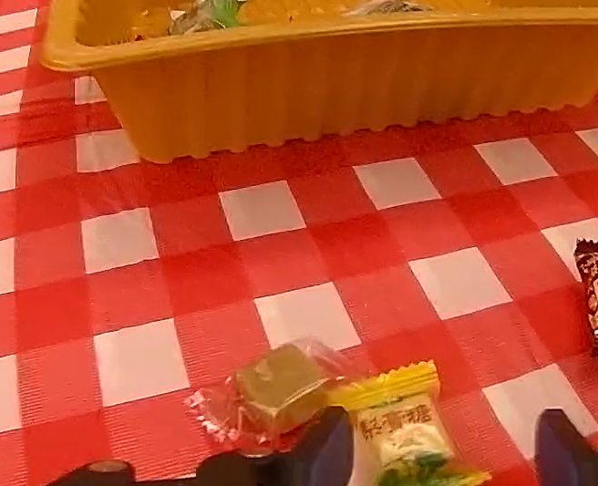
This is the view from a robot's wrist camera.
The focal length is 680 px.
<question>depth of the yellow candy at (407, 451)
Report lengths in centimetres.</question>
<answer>about 17.0 cm</answer>
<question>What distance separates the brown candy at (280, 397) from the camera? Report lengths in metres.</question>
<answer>about 0.182 m</answer>
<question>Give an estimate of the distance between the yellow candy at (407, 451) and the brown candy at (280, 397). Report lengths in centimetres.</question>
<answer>about 3.7 cm</answer>
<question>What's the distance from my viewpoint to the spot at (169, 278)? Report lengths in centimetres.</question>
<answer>about 23.1 cm</answer>
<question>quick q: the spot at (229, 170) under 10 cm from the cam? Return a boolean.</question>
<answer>false</answer>
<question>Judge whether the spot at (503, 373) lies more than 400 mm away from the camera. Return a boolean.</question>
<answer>false</answer>
